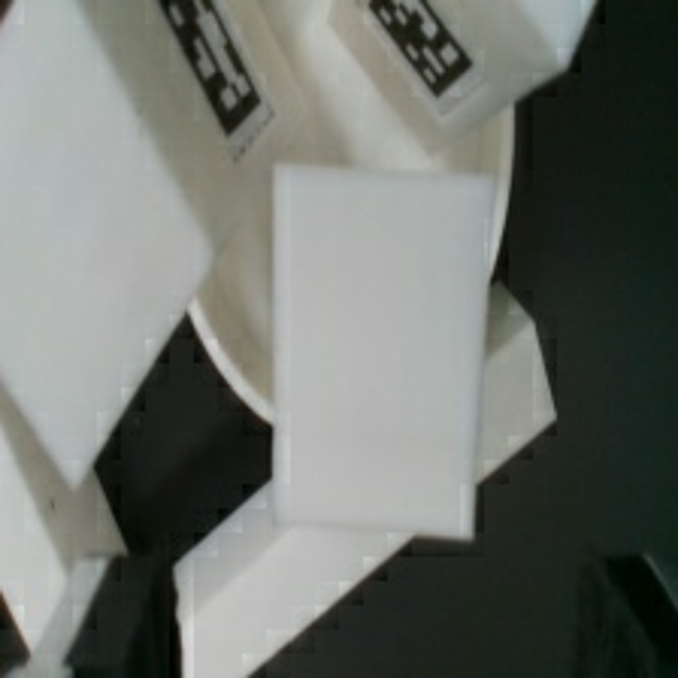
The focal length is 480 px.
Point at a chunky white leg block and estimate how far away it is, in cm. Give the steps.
Pixel: (379, 292)
Endpoints: (276, 347), (479, 357)
Size in pixels = sqrt((479 - 276)^2 + (357 - 347)^2) = 203 px
Physical size: about 3.3 cm
Distance from the camera = focal length * physical size / size in pixels = 480 * 3.3 / 203 = 7.8 cm
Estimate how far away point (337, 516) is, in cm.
8.2
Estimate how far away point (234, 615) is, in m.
0.156
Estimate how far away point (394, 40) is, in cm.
10.8
